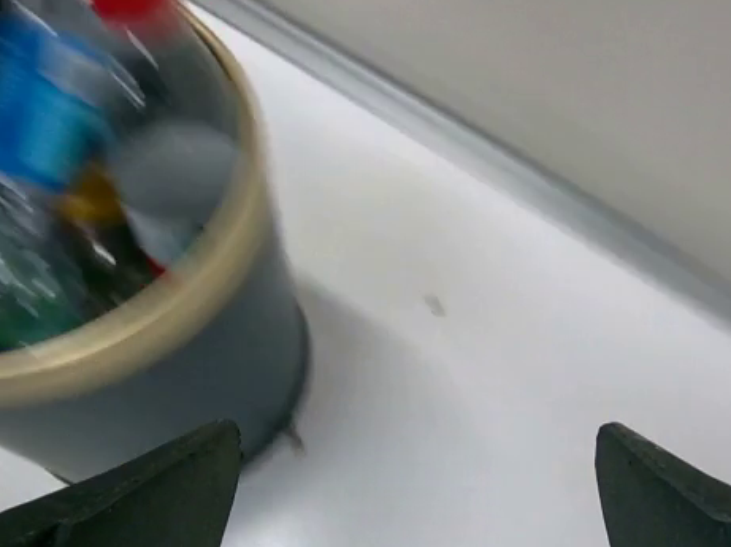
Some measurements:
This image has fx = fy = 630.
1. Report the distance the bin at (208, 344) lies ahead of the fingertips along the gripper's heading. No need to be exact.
112 mm
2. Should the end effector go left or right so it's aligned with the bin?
left
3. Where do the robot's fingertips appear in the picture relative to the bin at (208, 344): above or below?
below
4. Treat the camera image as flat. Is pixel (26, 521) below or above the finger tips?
below
